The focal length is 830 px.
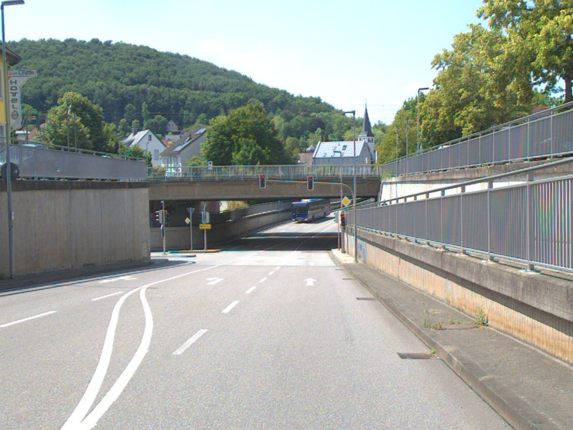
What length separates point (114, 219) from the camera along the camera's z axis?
138ft

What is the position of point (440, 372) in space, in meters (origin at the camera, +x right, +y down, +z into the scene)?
(1.77, 1.73, 9.49)

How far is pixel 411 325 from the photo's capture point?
14.3 meters

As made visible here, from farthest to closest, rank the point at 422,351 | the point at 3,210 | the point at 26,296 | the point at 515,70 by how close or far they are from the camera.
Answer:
the point at 515,70
the point at 3,210
the point at 26,296
the point at 422,351

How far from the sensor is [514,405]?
703 cm

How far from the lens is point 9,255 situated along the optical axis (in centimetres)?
2757

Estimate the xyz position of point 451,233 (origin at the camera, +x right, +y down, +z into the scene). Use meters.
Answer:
(3.42, 0.36, 17.16)

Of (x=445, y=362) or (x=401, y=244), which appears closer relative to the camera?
(x=445, y=362)

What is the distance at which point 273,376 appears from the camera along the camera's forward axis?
9.23 meters

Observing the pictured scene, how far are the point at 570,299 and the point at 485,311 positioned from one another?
14.6ft

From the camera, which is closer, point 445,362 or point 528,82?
point 445,362

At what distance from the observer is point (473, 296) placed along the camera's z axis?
47.4ft

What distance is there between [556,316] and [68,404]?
5407 millimetres

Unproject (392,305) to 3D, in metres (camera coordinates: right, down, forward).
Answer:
(2.31, 1.89, 18.14)

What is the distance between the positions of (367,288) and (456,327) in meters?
11.9

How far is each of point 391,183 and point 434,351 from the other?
182 ft

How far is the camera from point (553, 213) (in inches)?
388

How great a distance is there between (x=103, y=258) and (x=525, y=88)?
2051cm

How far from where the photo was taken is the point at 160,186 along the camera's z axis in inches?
3178

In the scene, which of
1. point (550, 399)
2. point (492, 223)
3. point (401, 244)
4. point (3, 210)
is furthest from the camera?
point (3, 210)

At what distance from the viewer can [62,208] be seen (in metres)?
33.5

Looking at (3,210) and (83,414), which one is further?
(3,210)

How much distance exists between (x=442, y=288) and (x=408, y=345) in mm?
6405
